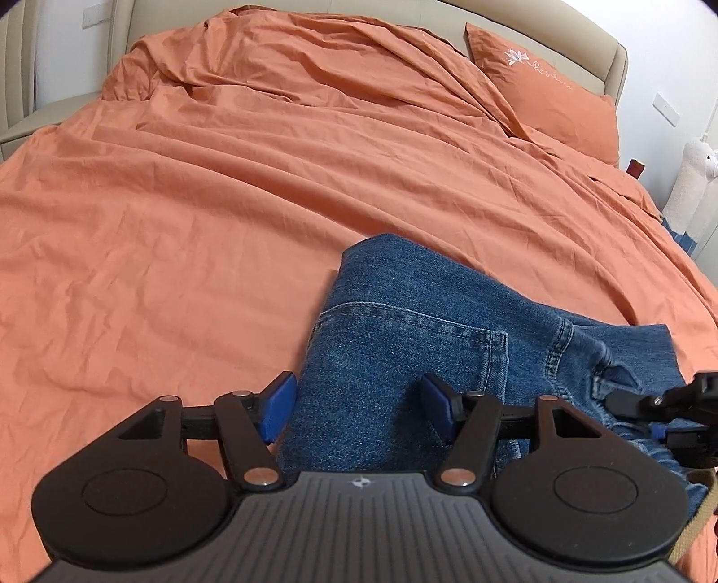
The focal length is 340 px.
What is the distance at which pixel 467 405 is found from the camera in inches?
4.04

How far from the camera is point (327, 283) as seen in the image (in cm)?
24.4

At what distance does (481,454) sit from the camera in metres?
0.069

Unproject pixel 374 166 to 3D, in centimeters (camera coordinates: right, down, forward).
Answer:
(1.7, -15.7, 37.0)

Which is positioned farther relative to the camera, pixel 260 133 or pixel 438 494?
pixel 260 133

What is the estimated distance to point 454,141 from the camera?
512 millimetres

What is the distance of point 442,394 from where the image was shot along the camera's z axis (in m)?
0.113

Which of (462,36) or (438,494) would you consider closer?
(438,494)

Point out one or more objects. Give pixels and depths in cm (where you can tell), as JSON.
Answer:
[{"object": "white plush toy", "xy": [693, 179]}, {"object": "orange bed sheet", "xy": [202, 202], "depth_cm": 25.9}, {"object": "beige headboard", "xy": [538, 27]}, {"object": "orange pillow", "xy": [552, 93], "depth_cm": 75.3}]

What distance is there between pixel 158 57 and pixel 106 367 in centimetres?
74.2

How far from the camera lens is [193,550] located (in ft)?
0.125

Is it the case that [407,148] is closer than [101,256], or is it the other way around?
[101,256]

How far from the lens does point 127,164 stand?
9.89 inches

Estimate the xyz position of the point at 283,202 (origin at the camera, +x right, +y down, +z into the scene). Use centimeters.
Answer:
(-6.4, -8.3, 27.1)

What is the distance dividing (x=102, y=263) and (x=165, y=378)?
12.0 centimetres

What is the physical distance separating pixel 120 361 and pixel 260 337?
0.092m

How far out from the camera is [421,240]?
11.14 inches

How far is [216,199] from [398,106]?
490 mm
